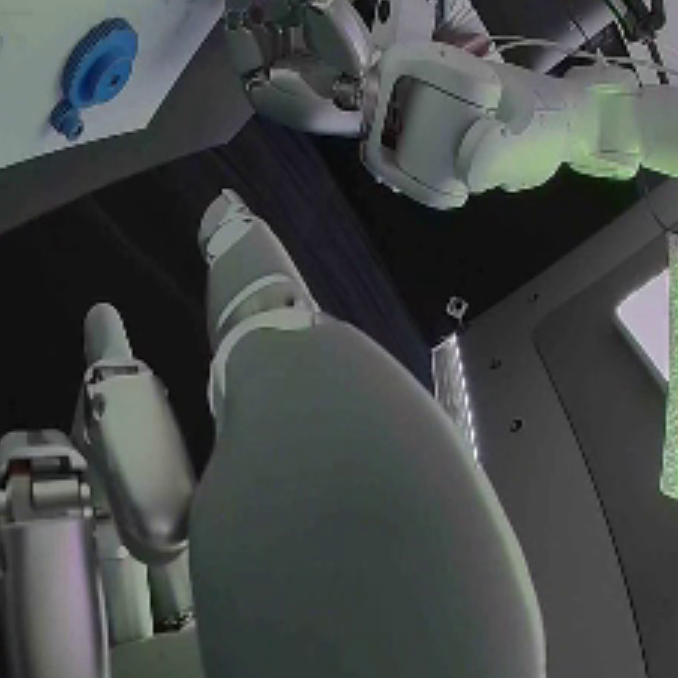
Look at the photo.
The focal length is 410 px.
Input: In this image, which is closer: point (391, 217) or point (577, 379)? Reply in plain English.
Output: Between point (577, 379) and point (391, 217), the nearer to the camera turns out to be point (577, 379).
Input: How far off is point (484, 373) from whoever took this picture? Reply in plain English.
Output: The camera is separated from point (484, 373) by 2.46 metres.
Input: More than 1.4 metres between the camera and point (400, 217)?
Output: yes
